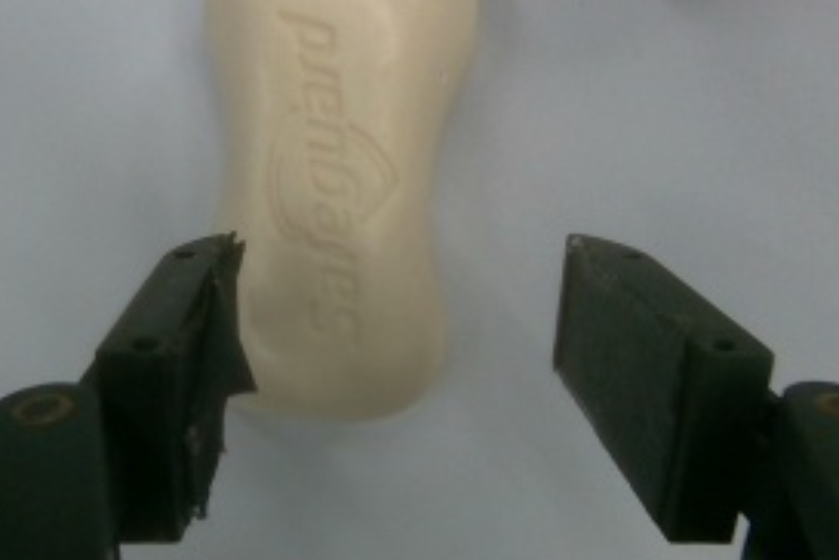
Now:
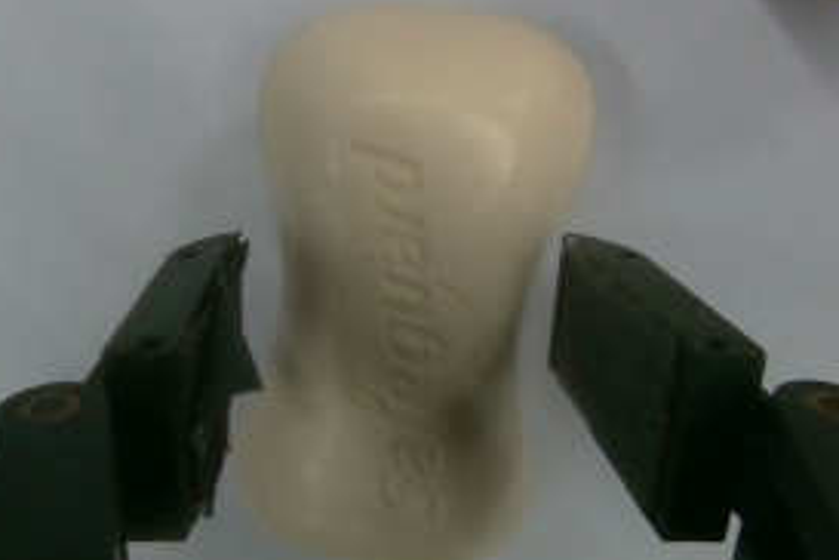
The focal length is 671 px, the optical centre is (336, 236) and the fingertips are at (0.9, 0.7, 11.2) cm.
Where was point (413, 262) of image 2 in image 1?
[331, 109]
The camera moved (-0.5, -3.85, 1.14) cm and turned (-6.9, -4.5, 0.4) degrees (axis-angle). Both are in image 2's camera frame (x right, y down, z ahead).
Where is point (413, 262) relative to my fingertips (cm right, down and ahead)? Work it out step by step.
Match in image 1: (331, 109)
Lens distortion: small
With the camera's turn undone = (331, 109) rotated by (6.9, 4.5, -0.4) degrees = (383, 22)
Disparity in y = 22 - 262 = -240 px
Pixels from centre = 22 - 236 = -214 px
Depth = (focal length * move down - pixels from centre * move ahead) / disparity = (671 * (-3.85) - (-214) * 1.14) / (-240) = (-2583.35 - (-243.96)) / (-240) = -2339.39 / (-240) = 9.7 cm
Right of the camera = (x - centre x) * depth / focal length = (413 - 336) * 9.7 / 671 = 1.1 cm
Down from the camera = (y - centre y) * depth / focal length = (262 - 236) * 9.7 / 671 = 0.4 cm
Offset = (right, down, depth) - fingertips = (1.1, 0.4, 9.7) - (0.9, 0.7, 11.2) = (0.2, -0.3, -1.5) cm
Between the fingers? yes
